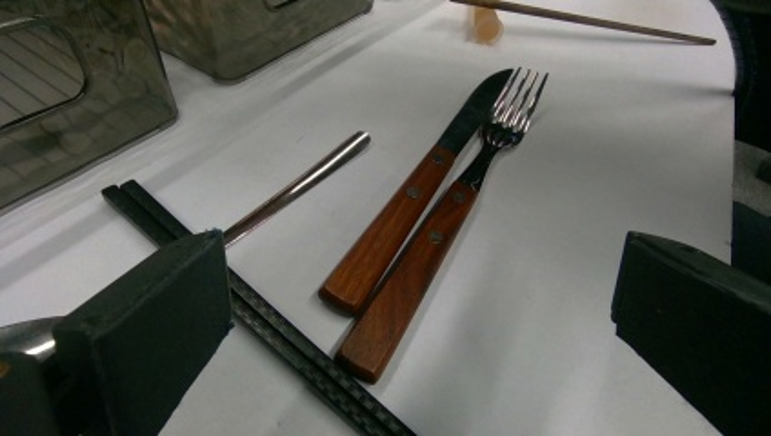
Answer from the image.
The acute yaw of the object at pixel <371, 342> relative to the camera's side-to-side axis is 60 deg.
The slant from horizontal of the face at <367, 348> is 1 deg.
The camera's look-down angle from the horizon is 51 deg.
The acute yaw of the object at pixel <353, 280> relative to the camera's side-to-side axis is 62 deg.
